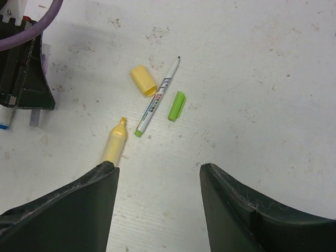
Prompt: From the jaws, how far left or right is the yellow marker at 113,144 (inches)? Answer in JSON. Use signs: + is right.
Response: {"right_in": -2.5}

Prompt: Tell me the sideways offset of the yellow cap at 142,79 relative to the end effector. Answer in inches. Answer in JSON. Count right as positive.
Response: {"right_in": -0.9}

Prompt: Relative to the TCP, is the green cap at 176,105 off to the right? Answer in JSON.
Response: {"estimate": true}

